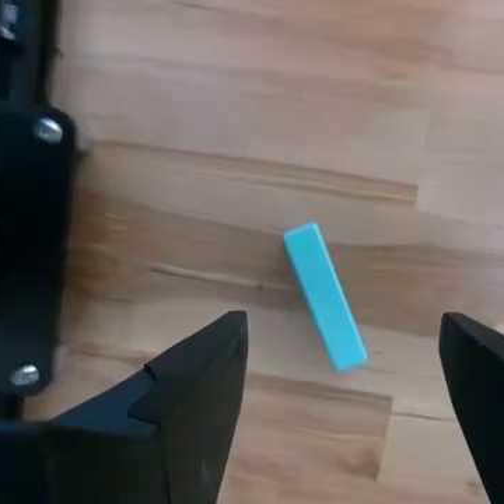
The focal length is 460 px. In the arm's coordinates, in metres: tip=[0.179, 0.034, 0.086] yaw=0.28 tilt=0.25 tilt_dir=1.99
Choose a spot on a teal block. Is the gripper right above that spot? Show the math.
Teal block: at (325, 297)
Spot straight below the gripper: (342, 285)
Gap right in the picture: about -0.007 m
Gap up in the picture: about -0.005 m
Picture right, in the arm's axes = (cos(yaw), sin(yaw)) = (cos(0.28), sin(0.28)) = (0.961, 0.276)
Picture up, in the arm's axes = (-sin(yaw), cos(yaw)) = (-0.276, 0.961)
Move = gap right * picture right + gap up * picture up = -0.007 * (0.961, 0.276) + (-0.005) * (-0.276, 0.961) = (-0.005, -0.007) m
Target = tip + move = (0.179, 0.034) + (-0.005, -0.007) = (0.174, 0.027) m
Length of the move = sqrt((-0.005)^2 + (-0.007)^2) = 0.009 m
Lined up (within 0.02 m)? 0.009 < 0.02, so yes
